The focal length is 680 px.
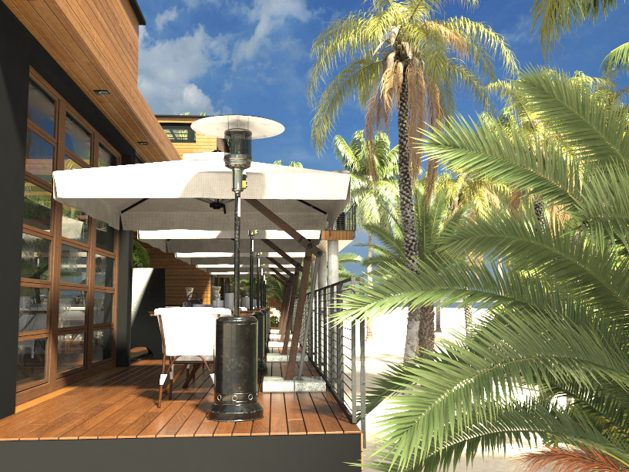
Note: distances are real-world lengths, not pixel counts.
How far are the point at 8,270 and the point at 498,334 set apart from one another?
3599mm

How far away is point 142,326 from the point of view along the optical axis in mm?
10494

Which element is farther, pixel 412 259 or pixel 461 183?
pixel 461 183

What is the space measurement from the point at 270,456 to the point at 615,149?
3.14 meters

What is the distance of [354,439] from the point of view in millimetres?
4358

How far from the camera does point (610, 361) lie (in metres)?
3.66

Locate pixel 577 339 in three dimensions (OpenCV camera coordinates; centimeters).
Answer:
(140, 55, 361)

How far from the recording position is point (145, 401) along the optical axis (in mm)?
5844

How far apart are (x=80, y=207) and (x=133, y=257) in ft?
34.6

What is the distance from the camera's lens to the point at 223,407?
4796 millimetres

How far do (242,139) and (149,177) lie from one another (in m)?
0.96

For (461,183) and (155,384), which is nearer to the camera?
(155,384)

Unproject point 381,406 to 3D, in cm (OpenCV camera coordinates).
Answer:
(170, 428, 1721)

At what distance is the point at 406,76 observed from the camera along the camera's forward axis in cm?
2045

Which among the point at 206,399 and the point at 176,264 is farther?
the point at 176,264

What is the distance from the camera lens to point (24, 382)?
5.82 meters

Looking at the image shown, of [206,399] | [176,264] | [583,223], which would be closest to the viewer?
[583,223]

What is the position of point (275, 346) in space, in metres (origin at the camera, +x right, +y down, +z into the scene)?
(-0.74, 2.10, 13.02)

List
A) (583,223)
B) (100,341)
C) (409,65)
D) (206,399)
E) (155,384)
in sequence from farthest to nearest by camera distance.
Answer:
(409,65)
(100,341)
(155,384)
(206,399)
(583,223)

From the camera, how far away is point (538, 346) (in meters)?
3.42

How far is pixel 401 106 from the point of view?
20.3 m

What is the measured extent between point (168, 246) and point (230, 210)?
365 centimetres

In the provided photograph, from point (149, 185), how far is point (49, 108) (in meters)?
1.67
